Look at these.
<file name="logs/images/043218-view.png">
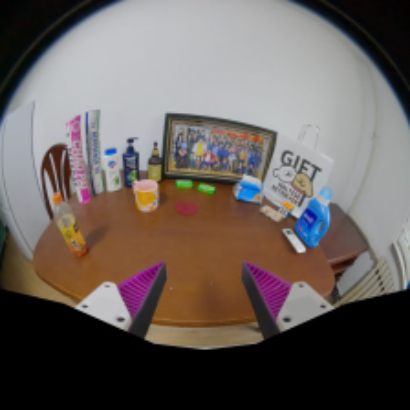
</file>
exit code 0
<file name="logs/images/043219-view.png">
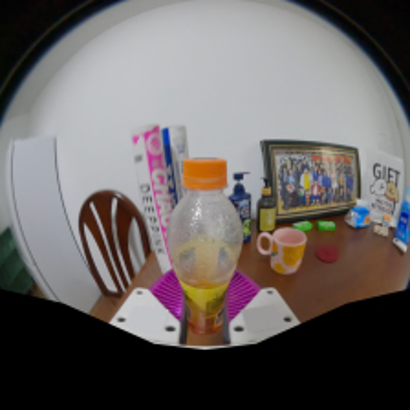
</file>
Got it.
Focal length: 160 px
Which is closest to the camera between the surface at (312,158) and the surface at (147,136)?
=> the surface at (147,136)
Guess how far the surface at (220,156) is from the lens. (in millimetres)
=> 665 mm
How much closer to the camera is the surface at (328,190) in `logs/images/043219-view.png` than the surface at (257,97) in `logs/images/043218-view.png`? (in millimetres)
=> 123 mm
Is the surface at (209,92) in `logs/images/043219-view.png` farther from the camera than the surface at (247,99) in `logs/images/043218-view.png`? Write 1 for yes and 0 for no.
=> 0
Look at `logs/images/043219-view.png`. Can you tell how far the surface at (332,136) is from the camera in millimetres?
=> 572 mm
